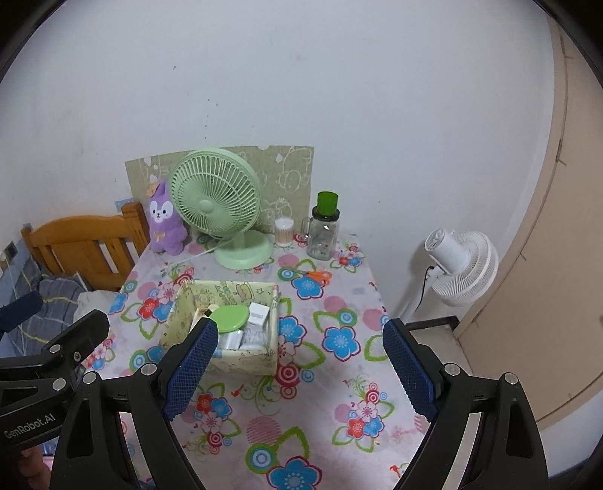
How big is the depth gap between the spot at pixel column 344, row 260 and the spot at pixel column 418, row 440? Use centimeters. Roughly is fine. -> The front-to-back separation from the spot at pixel column 418, row 440 back to the spot at pixel column 344, row 260 is 38 centimetres.
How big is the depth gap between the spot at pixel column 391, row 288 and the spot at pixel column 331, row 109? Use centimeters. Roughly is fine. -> The front-to-back separation from the spot at pixel column 331, row 109 back to the spot at pixel column 391, row 288 is 47 centimetres.
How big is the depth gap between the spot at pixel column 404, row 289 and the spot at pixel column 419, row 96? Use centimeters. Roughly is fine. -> The front-to-back separation from the spot at pixel column 419, row 96 back to the spot at pixel column 404, row 289 is 52 centimetres.
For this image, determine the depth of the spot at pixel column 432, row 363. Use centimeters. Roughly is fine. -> From the viewpoint of this photo, the spot at pixel column 432, row 363 is 7 centimetres away.
